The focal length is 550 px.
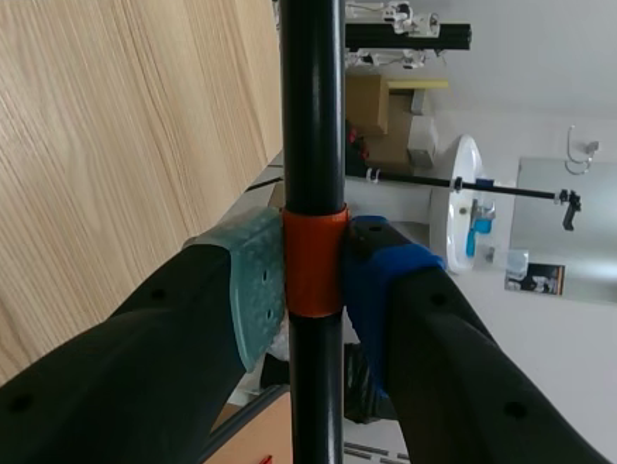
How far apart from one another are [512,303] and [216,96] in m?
2.095

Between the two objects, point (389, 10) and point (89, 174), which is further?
point (389, 10)

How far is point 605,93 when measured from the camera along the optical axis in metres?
2.122

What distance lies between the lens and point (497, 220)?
7.891 ft

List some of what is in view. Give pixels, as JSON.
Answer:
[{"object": "smooth black rod", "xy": [312, 54]}]

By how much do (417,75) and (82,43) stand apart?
211.8cm

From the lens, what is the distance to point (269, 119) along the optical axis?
628mm

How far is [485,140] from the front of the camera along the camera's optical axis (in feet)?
8.208

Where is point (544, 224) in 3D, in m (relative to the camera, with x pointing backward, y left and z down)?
(-2.340, -1.041, -0.031)

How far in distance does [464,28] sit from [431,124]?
0.757 meters

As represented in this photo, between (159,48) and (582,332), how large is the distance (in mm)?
2239

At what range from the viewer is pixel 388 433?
2.267 meters

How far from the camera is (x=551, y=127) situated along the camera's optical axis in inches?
94.17

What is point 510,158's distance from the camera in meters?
2.444

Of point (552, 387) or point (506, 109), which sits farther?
point (506, 109)

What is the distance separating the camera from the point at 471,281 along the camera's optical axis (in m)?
2.411

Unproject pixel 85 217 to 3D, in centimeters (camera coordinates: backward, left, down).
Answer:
(-40.4, 15.6, -1.0)

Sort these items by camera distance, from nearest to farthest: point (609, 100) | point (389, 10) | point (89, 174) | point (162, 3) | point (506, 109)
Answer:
point (89, 174) → point (162, 3) → point (389, 10) → point (609, 100) → point (506, 109)
